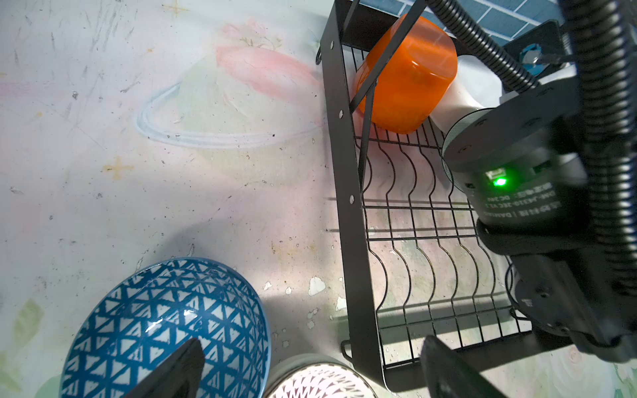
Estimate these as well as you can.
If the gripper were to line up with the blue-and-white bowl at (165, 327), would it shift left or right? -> Left, judging by the image.
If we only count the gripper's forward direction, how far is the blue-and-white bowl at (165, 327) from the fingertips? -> 5.9 centimeters along the approach axis.
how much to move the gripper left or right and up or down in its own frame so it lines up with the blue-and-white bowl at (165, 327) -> Shift 11.7 centimeters left and 7.0 centimeters down.
